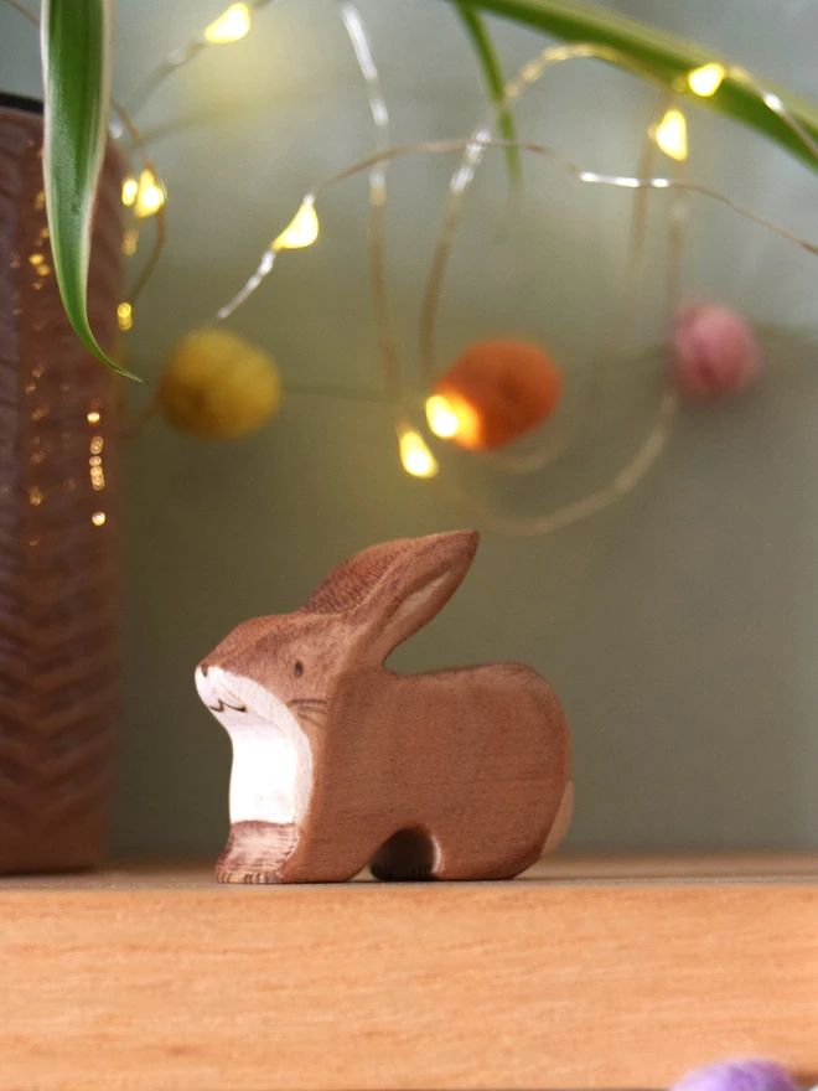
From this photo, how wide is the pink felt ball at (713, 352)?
2 centimetres
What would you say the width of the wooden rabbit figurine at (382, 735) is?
7 centimetres
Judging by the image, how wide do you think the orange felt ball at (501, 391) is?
3 centimetres
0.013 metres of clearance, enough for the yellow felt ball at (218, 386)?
no
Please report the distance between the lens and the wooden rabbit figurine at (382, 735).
31 centimetres
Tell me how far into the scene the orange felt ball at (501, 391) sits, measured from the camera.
40 centimetres
